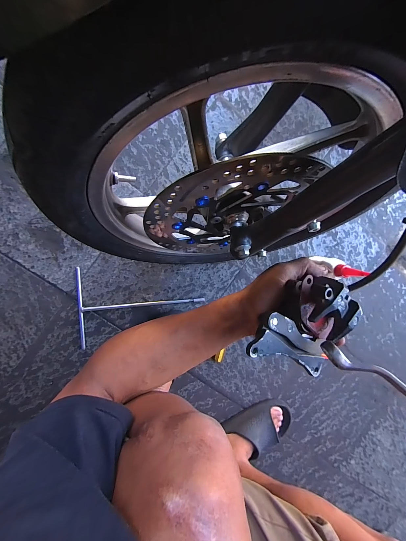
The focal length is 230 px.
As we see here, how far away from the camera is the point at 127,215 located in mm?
359

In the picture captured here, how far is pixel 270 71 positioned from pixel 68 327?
60.4 centimetres

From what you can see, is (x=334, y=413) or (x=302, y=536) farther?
(x=334, y=413)

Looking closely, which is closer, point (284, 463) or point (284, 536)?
point (284, 536)

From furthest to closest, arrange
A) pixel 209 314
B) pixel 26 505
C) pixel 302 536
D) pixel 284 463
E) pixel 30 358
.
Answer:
pixel 284 463
pixel 30 358
pixel 302 536
pixel 209 314
pixel 26 505

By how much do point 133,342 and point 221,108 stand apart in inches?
22.20

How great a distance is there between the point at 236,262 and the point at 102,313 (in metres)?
0.356

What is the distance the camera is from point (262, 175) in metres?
0.234

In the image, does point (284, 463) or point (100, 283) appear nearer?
point (100, 283)

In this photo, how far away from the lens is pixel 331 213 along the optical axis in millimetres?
401

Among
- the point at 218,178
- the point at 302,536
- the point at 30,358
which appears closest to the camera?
the point at 218,178

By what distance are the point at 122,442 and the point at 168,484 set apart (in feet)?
0.244

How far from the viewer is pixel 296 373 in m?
0.644

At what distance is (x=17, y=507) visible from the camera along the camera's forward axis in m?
0.144

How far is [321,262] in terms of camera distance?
0.547 m

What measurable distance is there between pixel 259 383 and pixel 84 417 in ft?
1.690

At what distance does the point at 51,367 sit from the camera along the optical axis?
1.825 feet

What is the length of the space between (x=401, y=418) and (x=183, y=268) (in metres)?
0.808

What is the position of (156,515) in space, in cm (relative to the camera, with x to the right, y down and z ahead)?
(-3.2, 17.0, 16.0)

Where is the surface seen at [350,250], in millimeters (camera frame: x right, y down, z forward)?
(405, -55, 632)

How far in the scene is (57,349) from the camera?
0.553 metres

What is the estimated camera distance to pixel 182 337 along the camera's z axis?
29.2 cm

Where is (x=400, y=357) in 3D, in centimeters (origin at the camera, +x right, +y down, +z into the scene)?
(58.6, 25.7, 68.3)
